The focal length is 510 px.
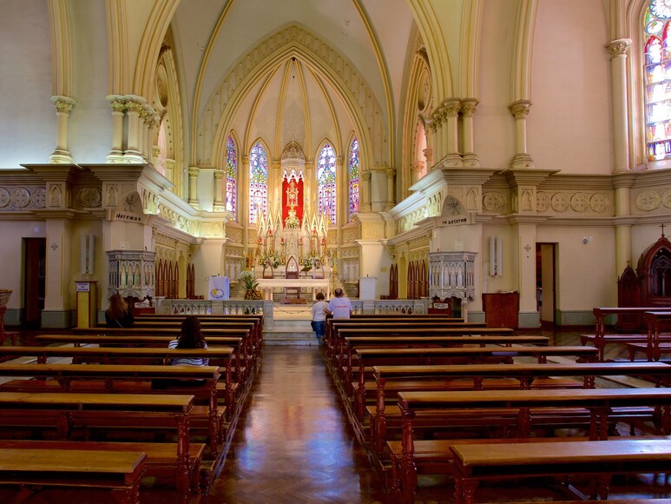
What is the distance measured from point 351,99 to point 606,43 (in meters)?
10.7

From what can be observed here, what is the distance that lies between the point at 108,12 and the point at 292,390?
12.6m

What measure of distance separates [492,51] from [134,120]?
11004 millimetres

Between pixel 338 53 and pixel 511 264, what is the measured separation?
44.8ft

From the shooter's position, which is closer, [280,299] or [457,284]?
[457,284]

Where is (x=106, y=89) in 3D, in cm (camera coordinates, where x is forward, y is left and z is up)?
(1476, 689, 489)

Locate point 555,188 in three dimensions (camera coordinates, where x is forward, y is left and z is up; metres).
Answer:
(16.08, -6.69, 1.96)

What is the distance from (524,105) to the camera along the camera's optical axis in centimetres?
1551

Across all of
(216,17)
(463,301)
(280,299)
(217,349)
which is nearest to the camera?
(217,349)

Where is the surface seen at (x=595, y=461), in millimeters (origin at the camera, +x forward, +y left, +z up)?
(2512, -1230, -998)

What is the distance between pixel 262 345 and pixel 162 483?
24.7ft

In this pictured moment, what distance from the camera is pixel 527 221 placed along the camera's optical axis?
15.4 m

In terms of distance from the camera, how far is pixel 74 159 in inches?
572

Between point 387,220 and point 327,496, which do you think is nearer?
point 327,496

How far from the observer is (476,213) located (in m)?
14.9

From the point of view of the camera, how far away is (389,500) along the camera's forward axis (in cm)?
385

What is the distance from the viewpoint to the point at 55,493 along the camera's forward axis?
3616 millimetres

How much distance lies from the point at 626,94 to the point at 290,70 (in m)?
15.6

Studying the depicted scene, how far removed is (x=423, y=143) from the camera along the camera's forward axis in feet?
71.2

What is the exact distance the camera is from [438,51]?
15663 millimetres

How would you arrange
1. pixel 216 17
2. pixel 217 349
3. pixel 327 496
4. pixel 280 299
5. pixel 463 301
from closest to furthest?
pixel 327 496
pixel 217 349
pixel 463 301
pixel 216 17
pixel 280 299

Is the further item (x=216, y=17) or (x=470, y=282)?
(x=216, y=17)

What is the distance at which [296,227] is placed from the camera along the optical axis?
89.0ft
